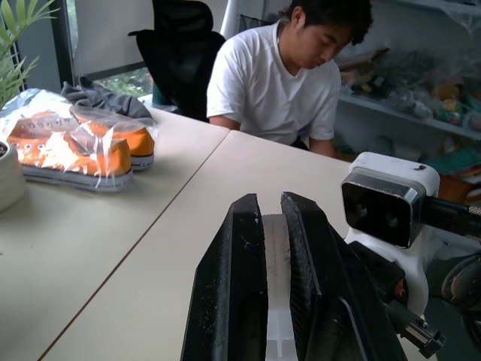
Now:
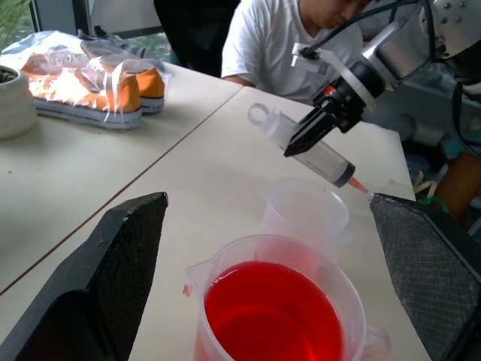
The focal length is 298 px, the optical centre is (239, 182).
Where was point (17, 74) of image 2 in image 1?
[7, 148]
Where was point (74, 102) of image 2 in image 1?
[65, 168]
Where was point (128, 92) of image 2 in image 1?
[119, 156]
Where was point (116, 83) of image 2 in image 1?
[107, 148]
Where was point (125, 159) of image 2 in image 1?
[119, 226]
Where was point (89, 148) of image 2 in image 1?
[81, 217]
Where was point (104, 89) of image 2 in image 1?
[94, 154]
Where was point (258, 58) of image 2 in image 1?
[242, 97]
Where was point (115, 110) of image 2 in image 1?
[107, 175]
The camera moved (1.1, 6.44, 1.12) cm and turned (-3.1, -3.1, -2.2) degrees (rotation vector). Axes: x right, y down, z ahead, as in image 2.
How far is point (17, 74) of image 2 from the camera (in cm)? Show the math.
Same point in image 1: (7, 148)
Lens distortion: small
With the camera's turn undone = (7, 148) rotated by (3.1, 3.1, 2.2) degrees = (32, 125)
Shift in y = 125 - 74 = 51 px
Pixels from centre = 125 - 182 = -57 px
Depth = (focal length × move down - pixels from centre × move ahead) / shift = (298 × 6.44 - (-57) × 1.12) / 51 = (1919.12 - (-63.84)) / 51 = 1982.96 / 51 = 38.9 cm
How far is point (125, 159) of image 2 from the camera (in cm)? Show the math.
Same point in image 1: (119, 226)
Lens distortion: small
With the camera's turn undone = (119, 226) rotated by (3.1, 3.1, 2.2) degrees = (137, 205)
Shift in y = 205 - 159 = 46 px
Pixels from centre = 205 - 182 = 23 px
Depth = (focal length × move down - pixels from centre × move ahead) / shift = (298 × 6.44 - 23 × 1.12) / 46 = (1919.12 - 25.76) / 46 = 1893.36 / 46 = 41.2 cm
